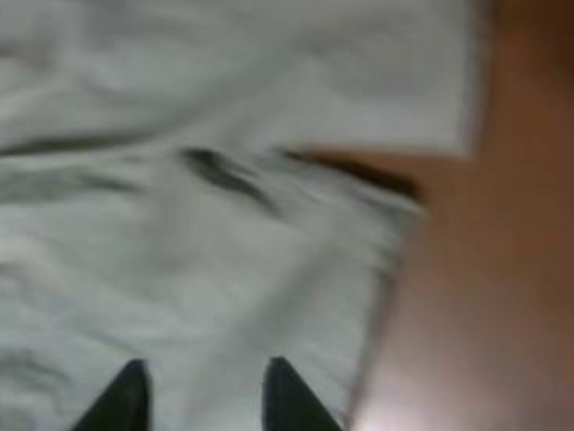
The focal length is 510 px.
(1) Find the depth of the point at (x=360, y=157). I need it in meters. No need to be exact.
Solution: around 0.31 m
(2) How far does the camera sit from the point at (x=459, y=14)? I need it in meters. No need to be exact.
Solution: around 0.29 m
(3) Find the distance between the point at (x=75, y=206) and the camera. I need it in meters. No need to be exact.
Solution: around 0.38 m
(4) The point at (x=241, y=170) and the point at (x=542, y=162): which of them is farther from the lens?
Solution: the point at (x=241, y=170)
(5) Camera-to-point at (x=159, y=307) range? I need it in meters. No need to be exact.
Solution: around 0.35 m
